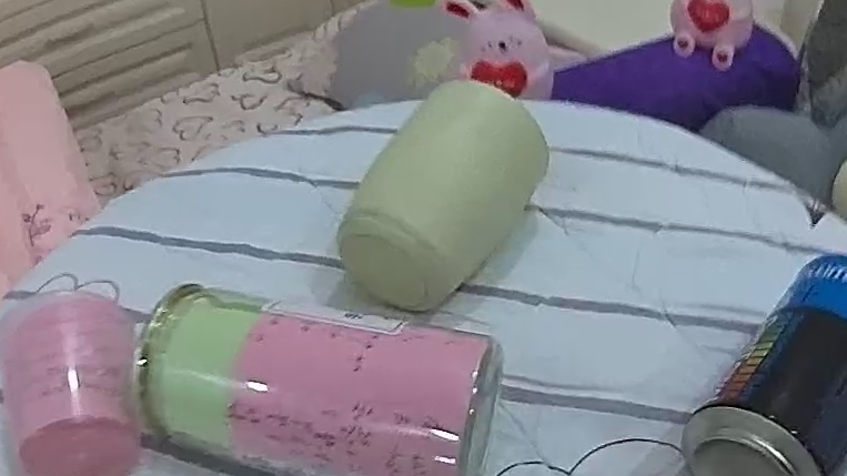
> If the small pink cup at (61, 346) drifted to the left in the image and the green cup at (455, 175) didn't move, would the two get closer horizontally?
no
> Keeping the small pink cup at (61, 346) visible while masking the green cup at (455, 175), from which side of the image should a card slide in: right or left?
right
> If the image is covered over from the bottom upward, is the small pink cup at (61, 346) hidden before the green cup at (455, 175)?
yes
